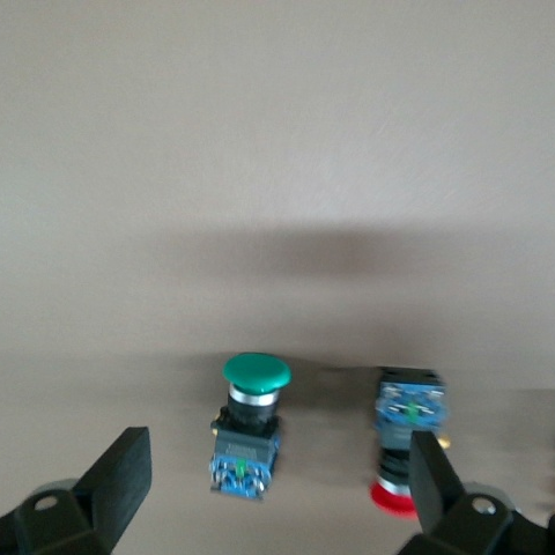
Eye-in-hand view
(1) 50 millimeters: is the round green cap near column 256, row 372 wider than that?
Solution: No.
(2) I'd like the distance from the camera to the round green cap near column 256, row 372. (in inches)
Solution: 9.9 inches.
